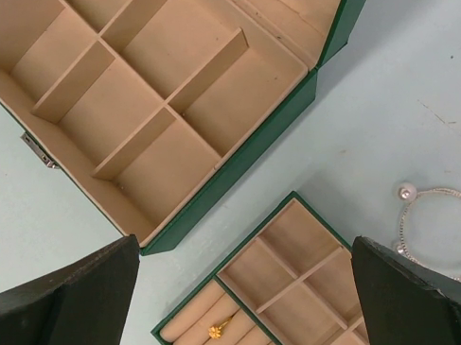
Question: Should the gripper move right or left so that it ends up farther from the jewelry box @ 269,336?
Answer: Left.

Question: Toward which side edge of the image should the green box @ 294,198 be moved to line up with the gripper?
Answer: Left.

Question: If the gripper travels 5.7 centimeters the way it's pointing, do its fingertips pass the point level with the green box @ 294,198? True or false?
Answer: False.

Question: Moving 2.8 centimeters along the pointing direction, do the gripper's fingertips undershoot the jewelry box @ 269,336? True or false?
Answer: False.

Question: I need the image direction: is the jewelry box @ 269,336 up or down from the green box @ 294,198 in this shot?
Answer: Down.

